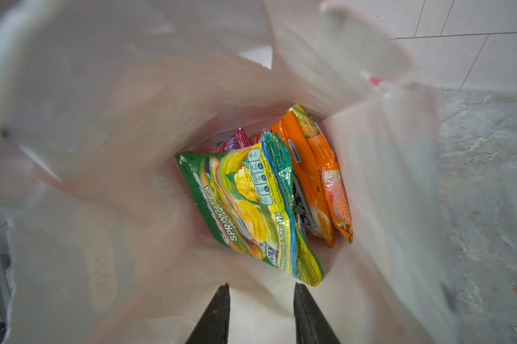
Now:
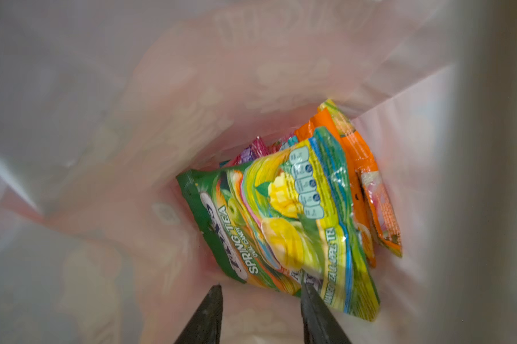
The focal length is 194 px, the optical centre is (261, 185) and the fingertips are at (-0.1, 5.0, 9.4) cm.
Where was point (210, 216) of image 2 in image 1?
[200, 191]
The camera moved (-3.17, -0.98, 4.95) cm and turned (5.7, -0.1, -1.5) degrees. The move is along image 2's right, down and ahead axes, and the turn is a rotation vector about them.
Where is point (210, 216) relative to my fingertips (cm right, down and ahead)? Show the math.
Match in image 1: (200, 191)
Lens distortion: small, but non-square pixels can throw off triangulation
Depth: about 19.3 cm
Right of the camera: about -5.0 cm
Down from the camera: about 2.9 cm
From the fingertips = (right, down, depth) - fingertips = (-5.0, 2.9, 19.3) - (-0.1, 5.0, 9.4) = (-4.9, -2.1, 9.9) cm
If I closed now, would that point be between the fingertips? no
